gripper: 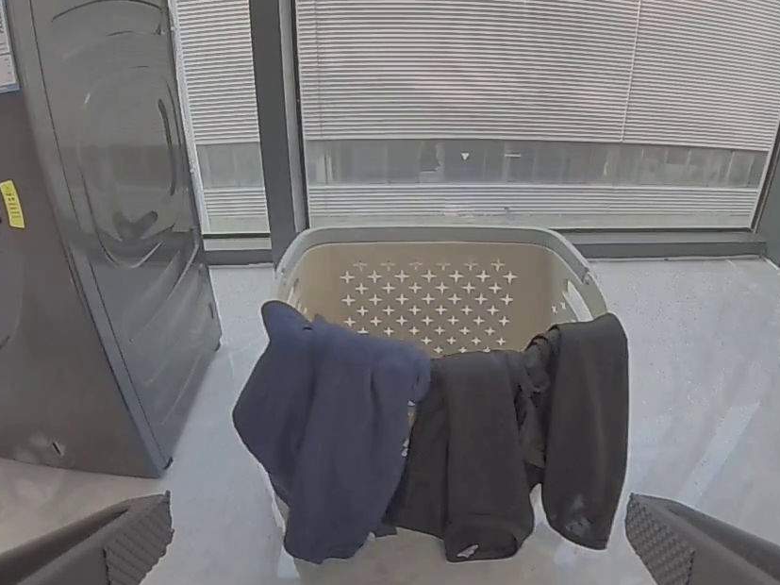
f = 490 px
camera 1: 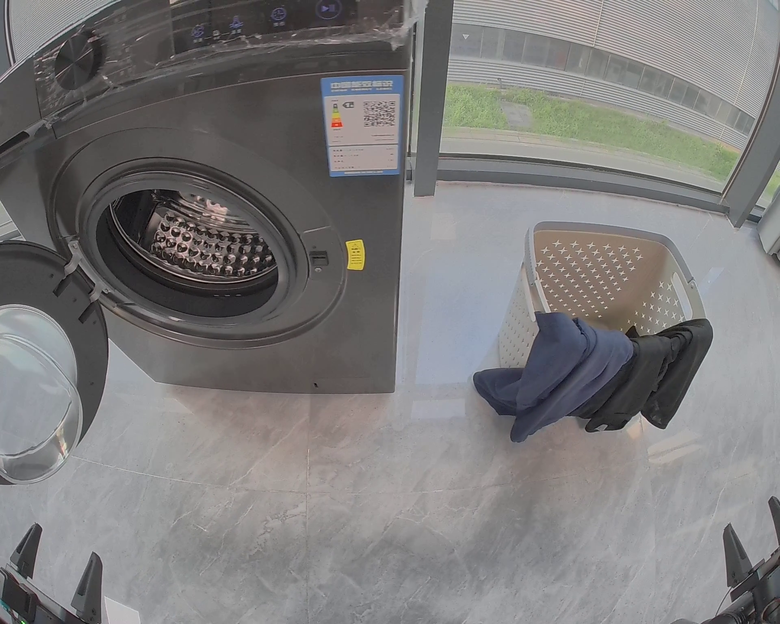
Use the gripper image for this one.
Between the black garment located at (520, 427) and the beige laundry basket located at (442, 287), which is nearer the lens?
black garment
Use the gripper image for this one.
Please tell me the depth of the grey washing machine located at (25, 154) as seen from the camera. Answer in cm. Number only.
42.9
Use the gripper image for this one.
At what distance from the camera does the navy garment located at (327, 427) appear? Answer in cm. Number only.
47.3
